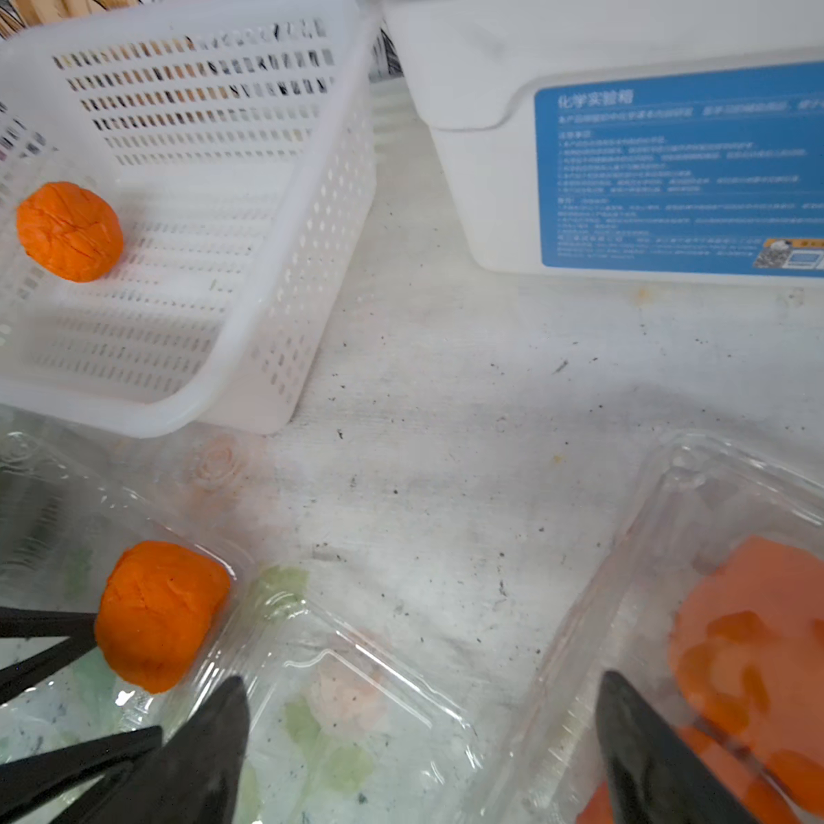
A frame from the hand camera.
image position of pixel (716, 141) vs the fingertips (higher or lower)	Higher
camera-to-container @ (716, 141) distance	18.0 centimeters
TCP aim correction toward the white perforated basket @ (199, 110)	Left by 17.5 centimeters, up by 13.5 centimeters
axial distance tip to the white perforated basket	36.3 centimeters
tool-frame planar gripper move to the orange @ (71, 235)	Left by 26.9 centimeters, up by 5.4 centimeters
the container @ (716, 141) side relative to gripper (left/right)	Right
